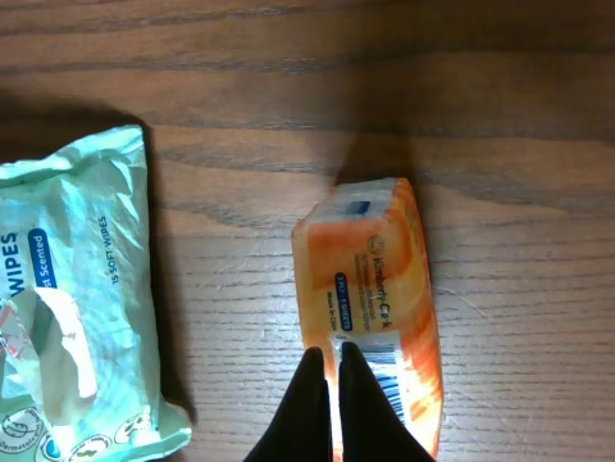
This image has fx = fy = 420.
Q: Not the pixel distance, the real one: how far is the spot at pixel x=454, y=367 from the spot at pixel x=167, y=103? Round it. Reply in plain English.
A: ~5 in
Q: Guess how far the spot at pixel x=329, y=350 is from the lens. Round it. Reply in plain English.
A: Somewhere near 4 in.
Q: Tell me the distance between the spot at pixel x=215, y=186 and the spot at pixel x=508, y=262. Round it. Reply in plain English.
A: 4 in or so.
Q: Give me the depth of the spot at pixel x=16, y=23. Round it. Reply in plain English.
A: It's about 6 in away.
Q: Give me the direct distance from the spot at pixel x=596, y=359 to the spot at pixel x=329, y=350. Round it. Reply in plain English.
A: It's about 4 in.
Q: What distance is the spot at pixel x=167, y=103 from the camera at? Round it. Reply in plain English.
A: Somewhere near 6 in.
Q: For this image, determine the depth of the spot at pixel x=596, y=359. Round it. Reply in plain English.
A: 5 in.
